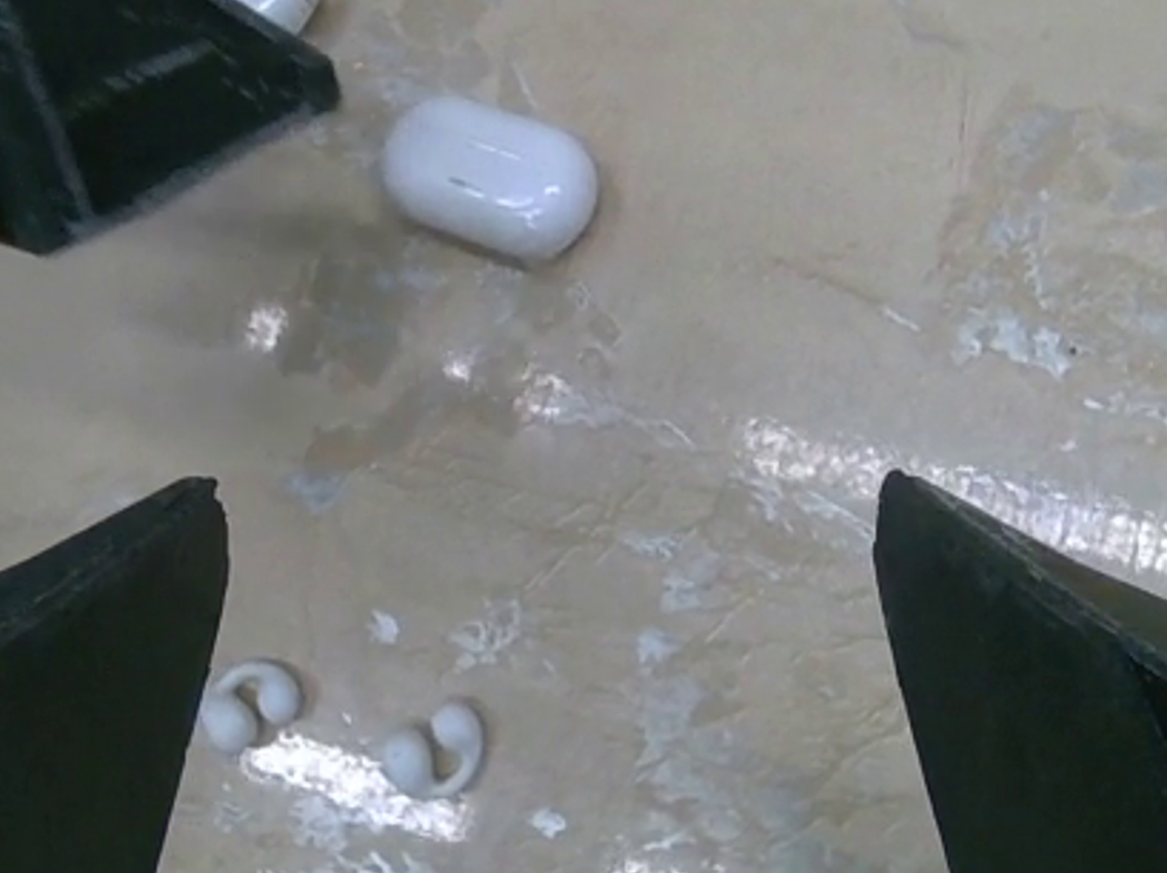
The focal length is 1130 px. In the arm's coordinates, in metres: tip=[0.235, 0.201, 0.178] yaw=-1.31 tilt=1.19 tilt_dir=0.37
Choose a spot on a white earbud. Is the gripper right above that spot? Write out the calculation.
White earbud: pixel (455, 728)
Spot straight below the gripper: (703, 610)
Offset right in the image ~ -0.066 m
Offset up in the image ~ -0.031 m
Image right, in the arm's axes = (cos(yaw), sin(yaw)) = (cos(-1.31), sin(-1.31)) = (0.258, -0.966)
Image up, in the arm's axes = (-sin(yaw), cos(yaw)) = (0.966, 0.258)
Move = offset right * image right + offset up * image up = -0.066 * (0.258, -0.966) + (-0.031) * (0.966, 0.258) = (-0.047, 0.056) m
Target = tip + move = (0.235, 0.201) + (-0.047, 0.056) = (0.188, 0.257) m
Distance to move = sqrt((-0.047)**2 + 0.056**2) = 0.073 m
Lined up (within 0.02 m)? 0.073 >= 0.02, so no
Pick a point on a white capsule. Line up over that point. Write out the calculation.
White capsule: pixel (506, 181)
Spot straight below the gripper: (703, 610)
Offset right in the image ~ -0.047 m
Offset up in the image ~ 0.116 m
Image right, in the arm's axes = (cos(yaw), sin(yaw)) = (cos(-1.31), sin(-1.31)) = (0.258, -0.966)
Image up, in the arm's axes = (-sin(yaw), cos(yaw)) = (0.966, 0.258)
Move = offset right * image right + offset up * image up = -0.047 * (0.258, -0.966) + 0.116 * (0.966, 0.258) = (0.100, 0.075) m
Target = tip + move = (0.235, 0.201) + (0.100, 0.075) = (0.335, 0.276) m
Distance to move = sqrt(0.100**2 + 0.075**2) = 0.125 m
Lined up before the move (within 0.02 m)? 0.125 >= 0.02, so no
